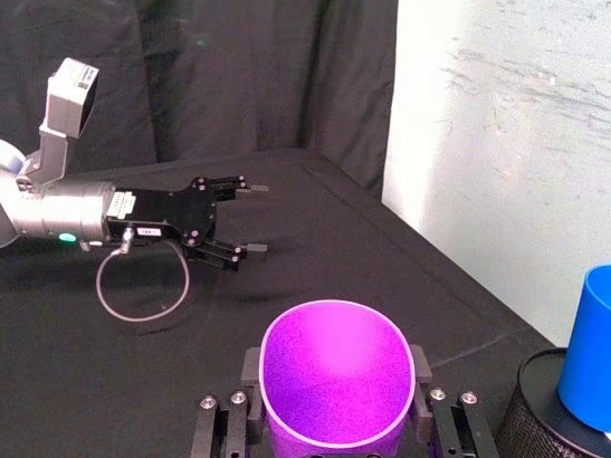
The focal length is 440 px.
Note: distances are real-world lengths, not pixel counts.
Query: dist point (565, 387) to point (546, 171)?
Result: 56.2 centimeters
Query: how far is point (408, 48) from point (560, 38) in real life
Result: 41.4 centimeters
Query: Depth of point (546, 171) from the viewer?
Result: 73.2 centimeters
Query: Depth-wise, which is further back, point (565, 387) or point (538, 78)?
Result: point (538, 78)
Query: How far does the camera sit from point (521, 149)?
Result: 77.4 centimeters
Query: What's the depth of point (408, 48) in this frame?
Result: 103.1 centimeters
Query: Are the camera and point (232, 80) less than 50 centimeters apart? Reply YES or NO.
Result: NO
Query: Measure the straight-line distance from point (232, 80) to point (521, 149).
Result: 53.3 centimeters
